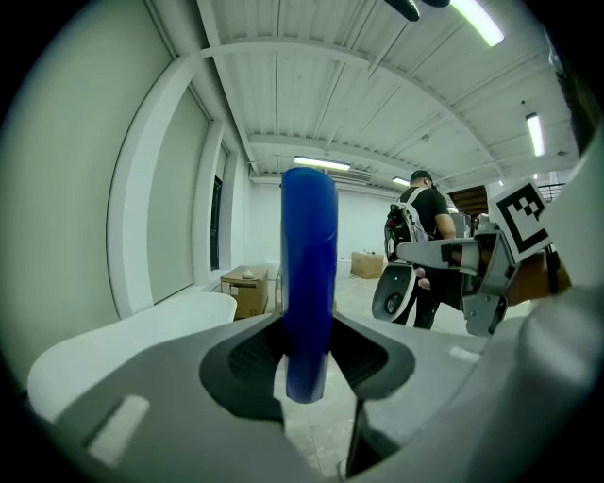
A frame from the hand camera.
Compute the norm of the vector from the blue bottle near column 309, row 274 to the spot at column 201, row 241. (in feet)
Around 5.8 feet, point to point.

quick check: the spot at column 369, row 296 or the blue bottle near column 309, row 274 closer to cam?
Going with the blue bottle near column 309, row 274.

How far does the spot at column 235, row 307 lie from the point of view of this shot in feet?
The spot at column 235, row 307 sits about 2.8 feet away.

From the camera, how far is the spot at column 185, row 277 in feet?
Approximately 4.1 feet.

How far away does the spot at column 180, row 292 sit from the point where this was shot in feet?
3.6 feet or so.

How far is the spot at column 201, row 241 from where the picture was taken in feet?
4.6 feet or so.

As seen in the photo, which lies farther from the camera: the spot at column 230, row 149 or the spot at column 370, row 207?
The spot at column 370, row 207 is further away.

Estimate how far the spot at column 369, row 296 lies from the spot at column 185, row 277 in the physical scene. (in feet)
About 8.8 feet apart.

